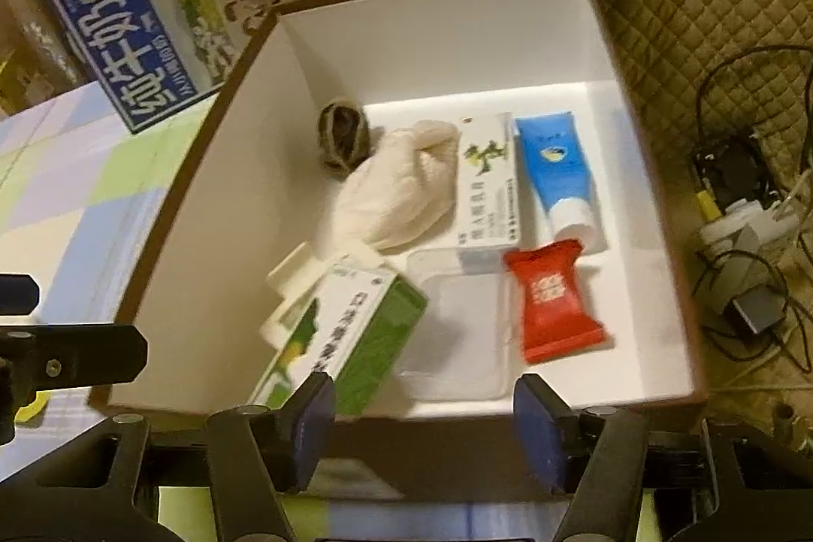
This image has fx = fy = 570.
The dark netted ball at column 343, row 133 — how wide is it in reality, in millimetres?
40 mm.
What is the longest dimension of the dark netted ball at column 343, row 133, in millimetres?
59 mm.
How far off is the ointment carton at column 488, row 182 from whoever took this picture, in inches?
14.5 in.
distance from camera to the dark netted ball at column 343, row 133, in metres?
0.420 m.
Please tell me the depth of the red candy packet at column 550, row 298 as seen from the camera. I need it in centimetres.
30.7 cm.
